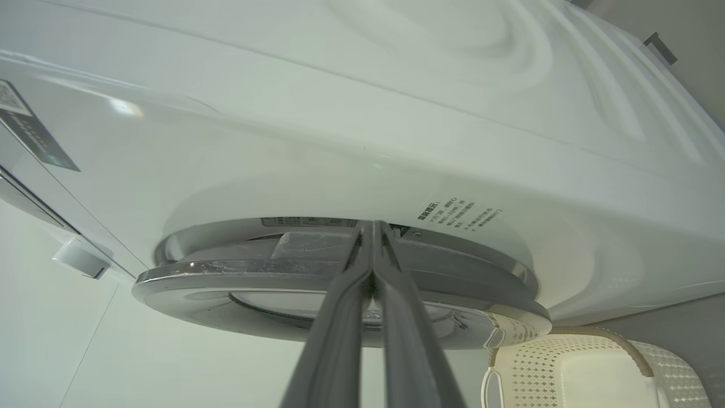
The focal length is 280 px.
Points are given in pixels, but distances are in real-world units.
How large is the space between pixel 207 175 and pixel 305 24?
0.090 m

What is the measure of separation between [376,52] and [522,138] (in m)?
0.089

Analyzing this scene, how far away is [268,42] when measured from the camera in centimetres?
12.6

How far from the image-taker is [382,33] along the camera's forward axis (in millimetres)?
155

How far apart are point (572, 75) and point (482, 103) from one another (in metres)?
0.104

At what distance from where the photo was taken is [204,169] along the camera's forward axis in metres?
0.141

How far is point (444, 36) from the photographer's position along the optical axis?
0.565ft

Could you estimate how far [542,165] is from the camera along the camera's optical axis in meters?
0.147

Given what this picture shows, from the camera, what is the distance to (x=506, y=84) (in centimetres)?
16.9

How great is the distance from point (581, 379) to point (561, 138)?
0.511 m

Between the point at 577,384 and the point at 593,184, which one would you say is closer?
the point at 593,184

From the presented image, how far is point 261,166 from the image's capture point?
0.134 m

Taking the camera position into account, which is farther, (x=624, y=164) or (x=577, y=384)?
(x=577, y=384)

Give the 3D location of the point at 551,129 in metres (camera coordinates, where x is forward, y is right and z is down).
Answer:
(0.162, 0.109, -0.054)

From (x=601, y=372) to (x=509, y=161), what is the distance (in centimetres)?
51.0

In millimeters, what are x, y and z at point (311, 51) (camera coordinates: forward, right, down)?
(131, -24, -80)

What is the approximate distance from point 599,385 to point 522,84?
20.51 inches

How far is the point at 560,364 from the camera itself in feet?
1.634

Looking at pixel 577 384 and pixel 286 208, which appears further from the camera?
pixel 577 384

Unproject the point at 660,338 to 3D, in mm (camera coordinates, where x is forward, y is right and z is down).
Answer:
(375, 416, 162)

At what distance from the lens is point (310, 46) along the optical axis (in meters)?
0.132
